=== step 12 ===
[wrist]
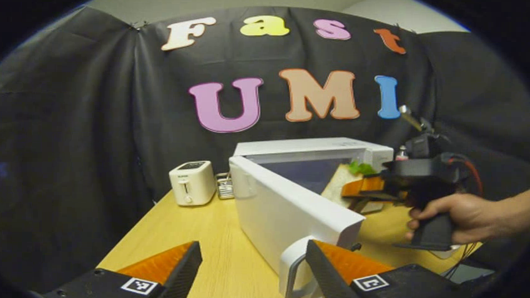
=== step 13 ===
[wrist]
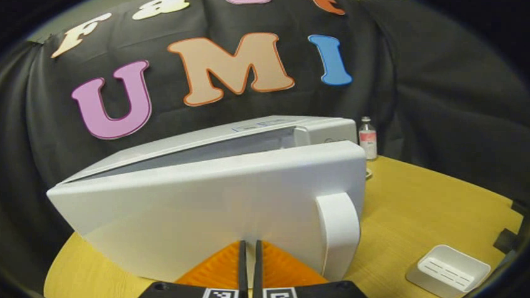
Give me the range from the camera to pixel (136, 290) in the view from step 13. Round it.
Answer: Depth: 0.20m.
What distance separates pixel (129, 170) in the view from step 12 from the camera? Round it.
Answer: It's 0.73m away.
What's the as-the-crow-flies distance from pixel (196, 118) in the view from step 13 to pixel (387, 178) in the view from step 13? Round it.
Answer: approx 0.57m
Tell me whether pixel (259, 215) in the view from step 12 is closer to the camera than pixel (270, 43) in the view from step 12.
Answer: yes
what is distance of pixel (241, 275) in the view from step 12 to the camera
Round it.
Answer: It's about 0.31m away.
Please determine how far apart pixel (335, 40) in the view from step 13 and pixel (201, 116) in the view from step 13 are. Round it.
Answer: I'd say 0.60m.
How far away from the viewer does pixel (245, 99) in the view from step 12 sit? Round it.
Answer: I'd say 0.80m.
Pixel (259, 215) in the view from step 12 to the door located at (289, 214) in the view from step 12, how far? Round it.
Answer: It comes to 0.11m.
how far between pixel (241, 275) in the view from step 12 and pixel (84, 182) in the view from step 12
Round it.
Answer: 0.66m or so.
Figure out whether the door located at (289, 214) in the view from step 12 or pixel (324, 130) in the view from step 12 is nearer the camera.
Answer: Closer: the door located at (289, 214) in the view from step 12
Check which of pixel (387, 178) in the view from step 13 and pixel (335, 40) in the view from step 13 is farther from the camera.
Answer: Pixel (335, 40) in the view from step 13 is deeper.
